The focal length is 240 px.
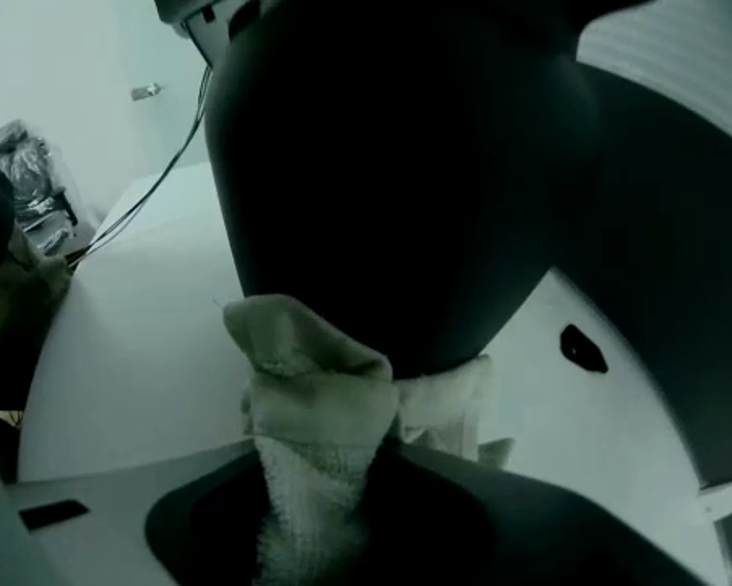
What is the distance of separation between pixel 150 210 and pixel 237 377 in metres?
0.351

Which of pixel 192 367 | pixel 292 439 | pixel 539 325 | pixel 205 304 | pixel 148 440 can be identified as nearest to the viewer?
pixel 292 439

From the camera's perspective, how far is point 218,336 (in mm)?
158

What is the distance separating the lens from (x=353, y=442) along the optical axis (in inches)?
2.95

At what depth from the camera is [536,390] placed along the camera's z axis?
0.177 m

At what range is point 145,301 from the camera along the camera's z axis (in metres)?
0.168

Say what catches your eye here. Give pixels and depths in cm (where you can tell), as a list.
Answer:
- kettle (398, 148)
- cloth (309, 440): 7.1 cm

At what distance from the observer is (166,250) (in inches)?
8.72

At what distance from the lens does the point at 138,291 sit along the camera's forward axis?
17.4cm

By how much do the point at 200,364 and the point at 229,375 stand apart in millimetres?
25

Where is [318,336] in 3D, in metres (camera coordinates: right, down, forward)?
(-0.017, 0.016, 0.088)

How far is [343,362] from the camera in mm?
91

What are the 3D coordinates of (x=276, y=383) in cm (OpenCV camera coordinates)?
(-3.2, 3.3, 8.1)

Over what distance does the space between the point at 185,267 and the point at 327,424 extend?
0.743 feet

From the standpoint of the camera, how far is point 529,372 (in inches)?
7.43

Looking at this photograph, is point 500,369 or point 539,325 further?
point 539,325

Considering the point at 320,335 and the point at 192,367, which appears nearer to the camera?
the point at 320,335

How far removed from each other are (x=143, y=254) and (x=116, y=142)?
1.771 metres
